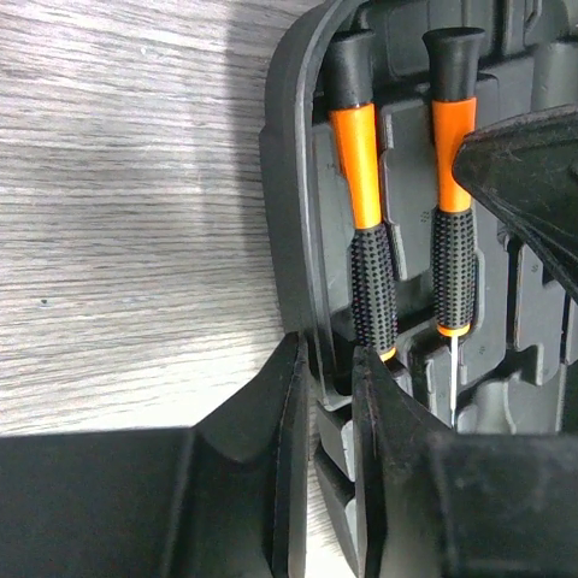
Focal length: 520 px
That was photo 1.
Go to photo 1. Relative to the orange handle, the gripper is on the left.
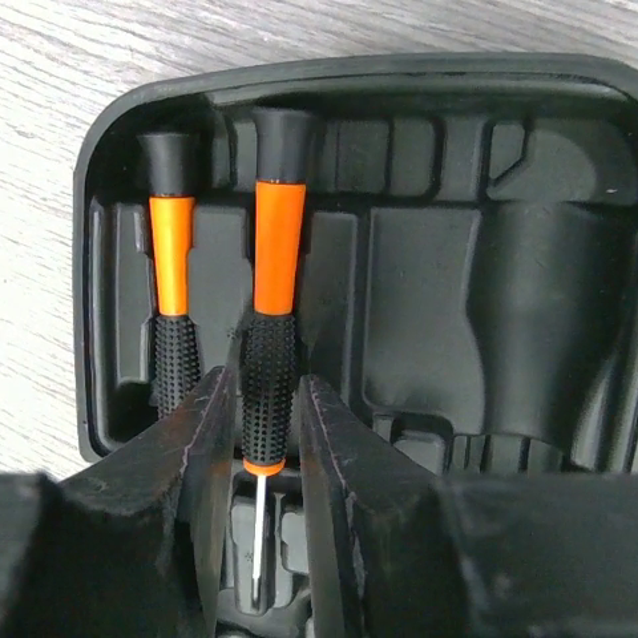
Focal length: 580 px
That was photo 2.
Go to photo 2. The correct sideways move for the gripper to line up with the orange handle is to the left.
